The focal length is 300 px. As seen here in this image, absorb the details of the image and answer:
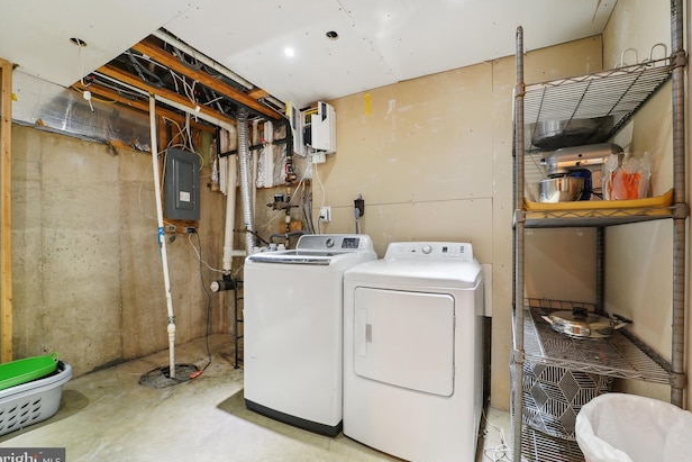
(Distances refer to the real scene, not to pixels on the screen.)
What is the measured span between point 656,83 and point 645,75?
0.12 m

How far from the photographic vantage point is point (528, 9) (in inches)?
62.3

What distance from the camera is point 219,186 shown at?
3.41 m

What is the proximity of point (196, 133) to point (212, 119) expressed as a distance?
55cm

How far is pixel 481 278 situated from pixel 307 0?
1.79 m

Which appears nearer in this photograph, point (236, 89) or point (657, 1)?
point (657, 1)

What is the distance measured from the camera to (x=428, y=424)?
146 centimetres

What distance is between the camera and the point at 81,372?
7.93ft

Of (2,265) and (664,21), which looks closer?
(664,21)

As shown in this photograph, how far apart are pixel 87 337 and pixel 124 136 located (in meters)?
1.77

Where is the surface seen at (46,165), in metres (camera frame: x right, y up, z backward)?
(-2.28, 0.49, -2.27)

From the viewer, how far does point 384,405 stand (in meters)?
1.56

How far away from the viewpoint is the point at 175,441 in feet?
5.48

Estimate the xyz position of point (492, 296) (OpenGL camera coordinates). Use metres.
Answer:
(1.01, -0.45, -2.02)

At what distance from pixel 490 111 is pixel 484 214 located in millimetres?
704

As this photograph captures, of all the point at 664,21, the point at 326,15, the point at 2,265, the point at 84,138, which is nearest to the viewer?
the point at 664,21

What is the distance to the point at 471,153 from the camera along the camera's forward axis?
2095 mm

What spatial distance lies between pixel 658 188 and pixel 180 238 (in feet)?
11.7

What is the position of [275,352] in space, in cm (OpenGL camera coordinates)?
(-44, -76, -185)

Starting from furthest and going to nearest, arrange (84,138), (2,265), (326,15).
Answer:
(84,138), (2,265), (326,15)

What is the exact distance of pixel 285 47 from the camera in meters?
1.92

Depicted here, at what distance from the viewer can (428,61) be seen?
2.06 m

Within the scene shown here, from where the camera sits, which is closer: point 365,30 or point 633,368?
point 633,368
